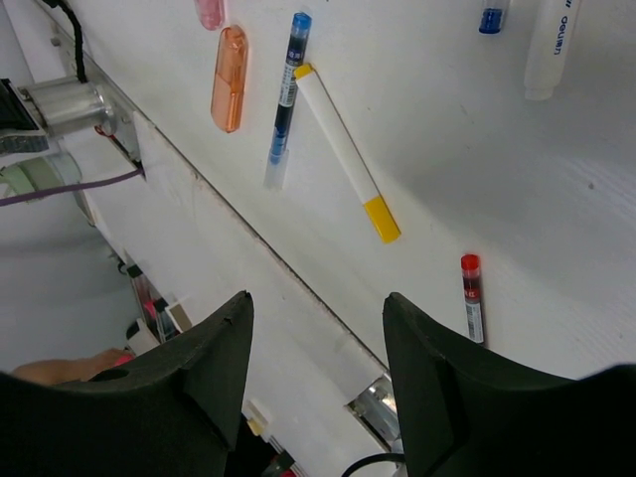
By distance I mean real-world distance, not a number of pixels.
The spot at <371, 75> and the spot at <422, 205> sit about 3 in from each other.
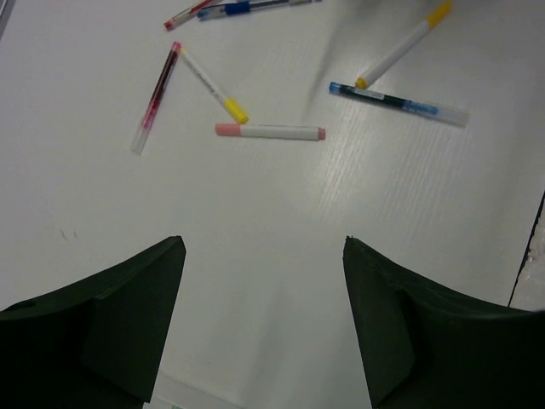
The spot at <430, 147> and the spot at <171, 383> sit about 14 in from each other.
